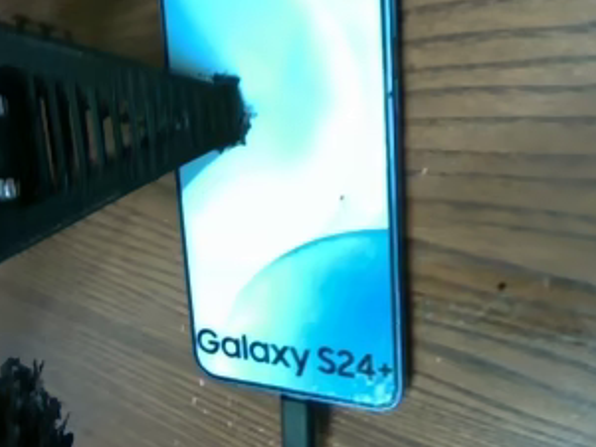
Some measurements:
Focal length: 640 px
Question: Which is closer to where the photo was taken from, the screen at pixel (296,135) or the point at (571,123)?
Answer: The point at (571,123).

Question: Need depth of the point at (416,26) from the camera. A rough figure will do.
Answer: 170 mm.

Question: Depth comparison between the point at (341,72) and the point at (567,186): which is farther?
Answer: The point at (341,72).

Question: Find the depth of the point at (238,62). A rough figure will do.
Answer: 198 mm.

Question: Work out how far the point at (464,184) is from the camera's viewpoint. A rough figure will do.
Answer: 172 mm.

